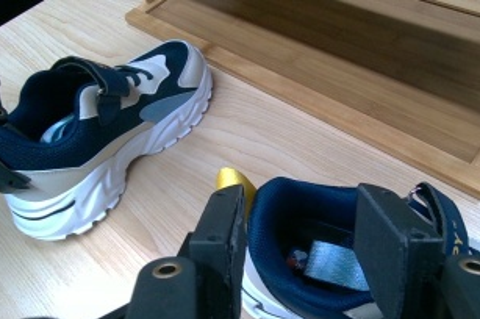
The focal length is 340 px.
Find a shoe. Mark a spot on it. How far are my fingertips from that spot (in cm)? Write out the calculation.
Where the fingertips would meet: at (299, 207), depth ≈ 11.2 cm
Shoe: at (99, 114), depth ≈ 25.6 cm
Forward = object depth − fingertip depth = 25.6 − 11.2 = 14.4 cm
Right of the fingertips ≈ -14.0 cm
Down from the fingertips ≈ -6.1 cm
Total distance = √(forward² + right² + down²) = √(14.4² + (-14.0)² + (-6.1)²) = 21.0 cm
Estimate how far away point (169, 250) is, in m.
0.270
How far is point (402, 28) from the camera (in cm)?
36.7
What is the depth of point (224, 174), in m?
0.162
